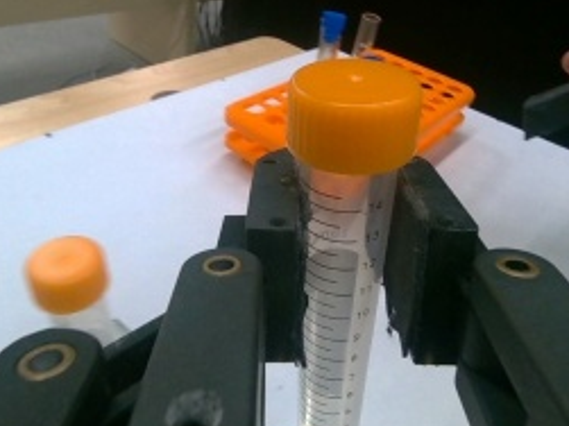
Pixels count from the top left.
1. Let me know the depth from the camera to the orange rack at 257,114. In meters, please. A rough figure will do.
About 0.39 meters
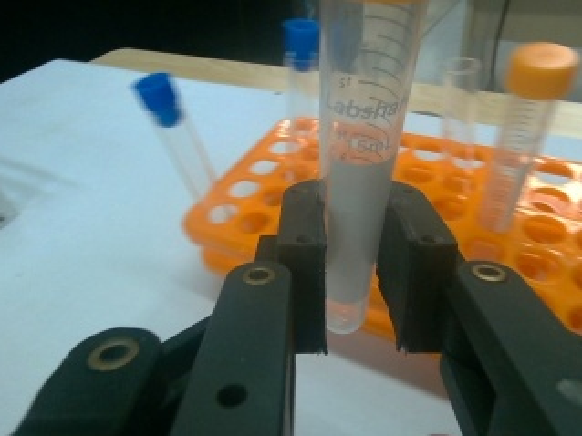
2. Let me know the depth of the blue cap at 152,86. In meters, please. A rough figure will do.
About 0.16 meters
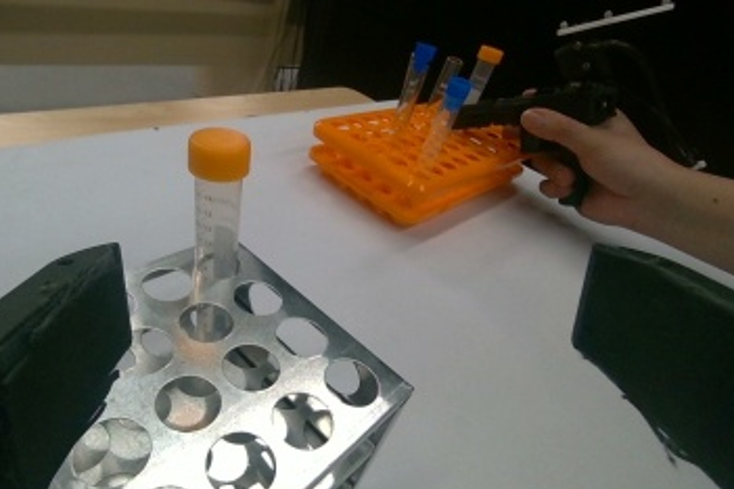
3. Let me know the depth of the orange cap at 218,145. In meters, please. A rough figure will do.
About 0.15 meters
